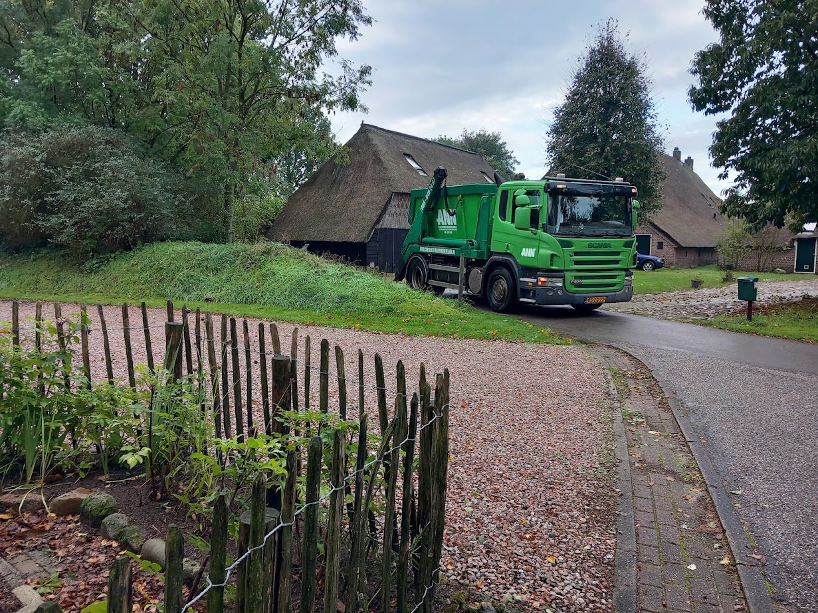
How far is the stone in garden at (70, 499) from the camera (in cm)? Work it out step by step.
Opposite edges: (49, 509), (92, 492)
True size ~ 26.7 cm
Size in pixels = sqrt((92 - 49)**2 + (509 - 492)**2) = 46 px
Focal length ~ 590 px
Distance = focal length * true size / size in pixels = 590 * 26.7 / 46 = 342.5 cm
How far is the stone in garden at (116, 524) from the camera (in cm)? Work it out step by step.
Opposite edges: (100, 525), (128, 525)
True size ~ 14.7 cm
Size in pixels = 128 - 100 = 28 px
Distance = focal length * true size / size in pixels = 590 * 14.7 / 28 = 309.8 cm
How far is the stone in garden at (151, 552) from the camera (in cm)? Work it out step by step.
Opposite edges: (161, 539), (161, 566)
True size ~ 13.4 cm
Size in pixels = 566 - 539 = 27 px
Distance = focal length * true size / size in pixels = 590 * 13.4 / 27 = 292.8 cm
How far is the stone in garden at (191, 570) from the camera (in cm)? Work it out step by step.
Opposite edges: (189, 558), (189, 586)
True size ~ 12.8 cm
Size in pixels = 586 - 558 = 28 px
Distance = focal length * true size / size in pixels = 590 * 12.8 / 28 = 269.7 cm
